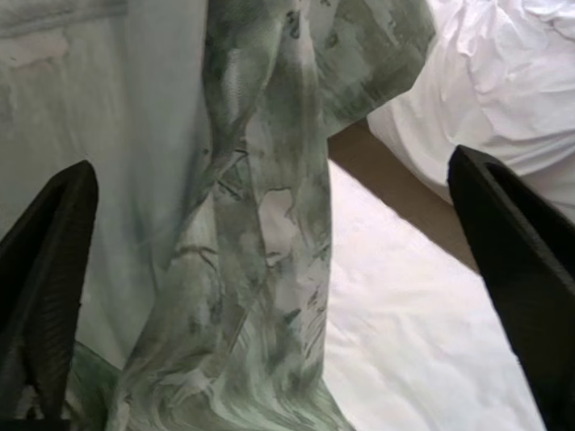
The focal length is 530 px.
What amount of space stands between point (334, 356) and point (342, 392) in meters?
0.041

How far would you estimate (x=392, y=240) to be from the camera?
0.731 m

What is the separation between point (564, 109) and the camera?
39.51 inches

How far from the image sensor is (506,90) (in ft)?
3.551

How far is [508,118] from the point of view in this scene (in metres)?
1.073

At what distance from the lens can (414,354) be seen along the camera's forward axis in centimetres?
59.6

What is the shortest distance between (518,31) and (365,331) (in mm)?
806

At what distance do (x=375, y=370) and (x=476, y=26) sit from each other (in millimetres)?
874

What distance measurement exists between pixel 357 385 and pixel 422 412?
0.221ft

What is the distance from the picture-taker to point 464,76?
1152 millimetres

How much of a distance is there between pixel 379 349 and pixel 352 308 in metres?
0.057

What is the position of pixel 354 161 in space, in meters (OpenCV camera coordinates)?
(0.158, -0.130, 1.272)

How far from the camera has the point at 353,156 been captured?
4.207ft

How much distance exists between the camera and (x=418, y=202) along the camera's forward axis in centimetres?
126.8

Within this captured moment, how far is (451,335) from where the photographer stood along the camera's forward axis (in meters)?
0.621

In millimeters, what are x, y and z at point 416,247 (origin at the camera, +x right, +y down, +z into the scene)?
(170, 42, 728)

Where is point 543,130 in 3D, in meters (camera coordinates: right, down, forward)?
(0.472, -0.159, 1.027)
